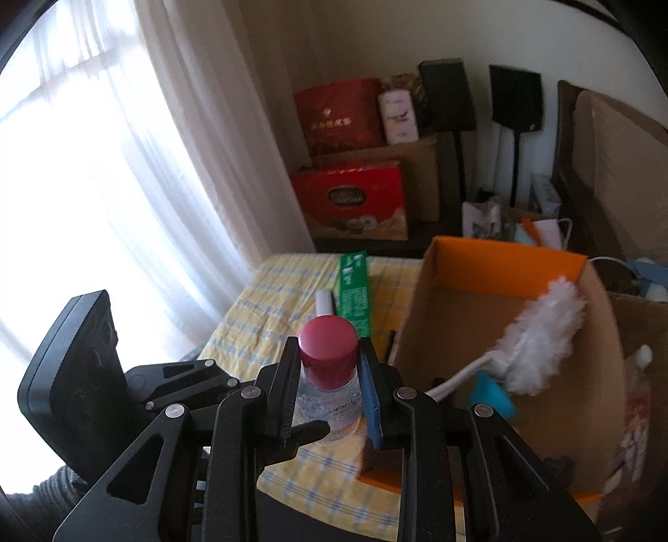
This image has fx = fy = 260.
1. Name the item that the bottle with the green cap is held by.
The cap is pink, and a black gripper holds the bottle.
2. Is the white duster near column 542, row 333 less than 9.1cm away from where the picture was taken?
No
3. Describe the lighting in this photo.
Bright window light on the left, dim elsewhere.
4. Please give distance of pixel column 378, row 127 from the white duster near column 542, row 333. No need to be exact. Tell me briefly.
Roughly 64cm in a straight line.
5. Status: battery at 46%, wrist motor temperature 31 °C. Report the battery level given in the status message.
The battery level is 46%.
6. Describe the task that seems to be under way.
The gripper seems to be picking up or moving a small clear bottle near an open cardboard box.
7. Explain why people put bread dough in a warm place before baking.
Warmth helps the yeast become active so the dough rises.
